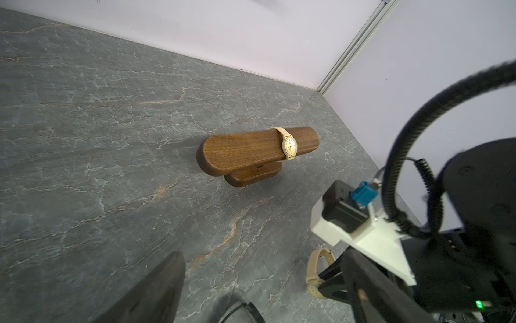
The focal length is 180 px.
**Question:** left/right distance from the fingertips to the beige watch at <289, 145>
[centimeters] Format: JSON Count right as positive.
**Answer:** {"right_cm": 4.8}

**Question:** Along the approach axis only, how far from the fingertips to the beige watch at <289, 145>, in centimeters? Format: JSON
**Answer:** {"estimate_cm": 21.5}

